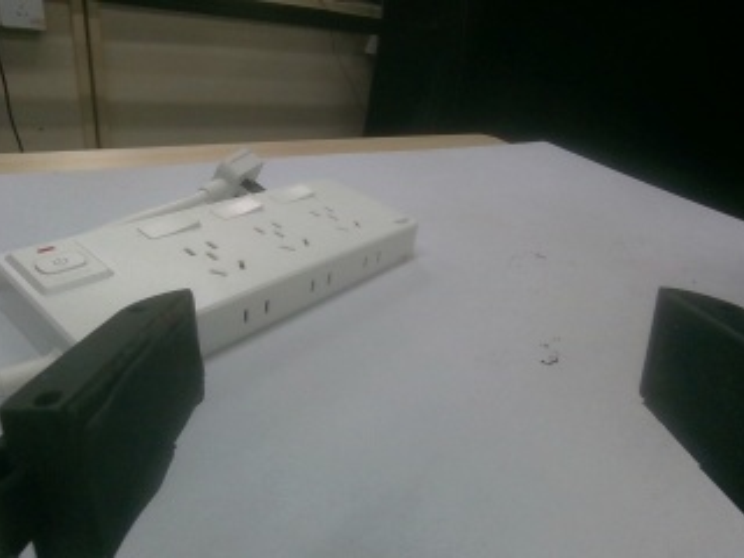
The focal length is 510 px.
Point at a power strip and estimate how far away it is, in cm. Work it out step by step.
Position in the image: (263, 249)
Opposite edges: (12, 323), (416, 232)
Apparent size = √((416 - 12)² + (323 - 232)²) = 414 px
Physical size ≈ 22.0 cm
Depth = focal length · physical size / apparent size = 510 · 22.0 / 414 = 27.1 cm
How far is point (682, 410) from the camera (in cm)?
8.2
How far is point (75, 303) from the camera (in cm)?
20.0
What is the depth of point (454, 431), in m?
0.211
